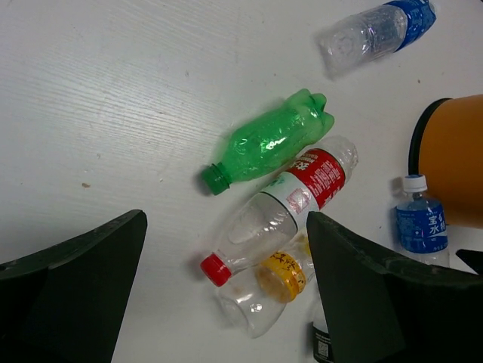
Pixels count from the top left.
Suppose the green bottle at (264,144) is moved to where the blue-labelled bottle at (419,215) now sits. Which way does it go in the image, right or left?
Answer: right
As the camera sees it, on which side, left or right, is the blue-labelled bottle at (419,215) free to be touched without a sideways swipe also catching the green bottle at (264,144)?
Answer: right
